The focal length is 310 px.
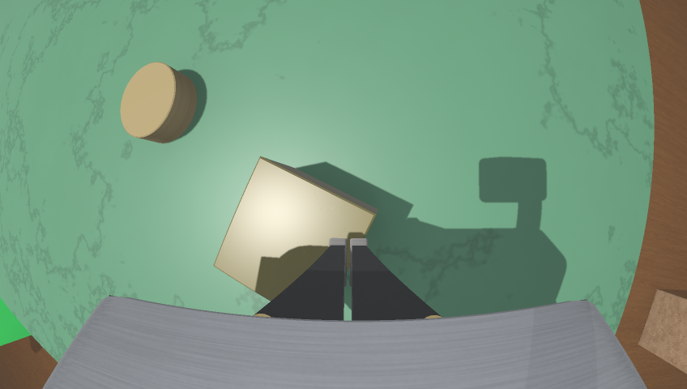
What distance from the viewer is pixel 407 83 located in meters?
0.170

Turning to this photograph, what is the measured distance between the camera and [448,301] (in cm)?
16.5

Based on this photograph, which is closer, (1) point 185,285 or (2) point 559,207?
(2) point 559,207

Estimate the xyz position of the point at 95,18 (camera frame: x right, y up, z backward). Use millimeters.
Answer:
(-256, 182, -208)

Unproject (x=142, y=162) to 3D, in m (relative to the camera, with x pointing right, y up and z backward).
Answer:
(-0.147, 0.023, -0.192)

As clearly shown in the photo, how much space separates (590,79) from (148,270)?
0.342 meters

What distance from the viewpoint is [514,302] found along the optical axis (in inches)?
6.29

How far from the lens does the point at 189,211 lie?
0.186 metres

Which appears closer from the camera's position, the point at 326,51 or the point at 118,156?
the point at 326,51

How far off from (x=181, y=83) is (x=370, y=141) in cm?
12.4

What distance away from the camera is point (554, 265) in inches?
6.17

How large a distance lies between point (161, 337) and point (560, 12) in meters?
0.268

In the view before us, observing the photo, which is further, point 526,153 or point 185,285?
point 185,285

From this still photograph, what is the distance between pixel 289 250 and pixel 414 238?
7.7cm

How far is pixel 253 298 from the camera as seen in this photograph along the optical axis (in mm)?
180

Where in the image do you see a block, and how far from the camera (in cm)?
[287, 227], 12.2 cm

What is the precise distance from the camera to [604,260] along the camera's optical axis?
0.151 m

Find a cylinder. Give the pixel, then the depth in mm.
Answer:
(158,104), 162 mm

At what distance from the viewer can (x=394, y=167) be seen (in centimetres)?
17.0
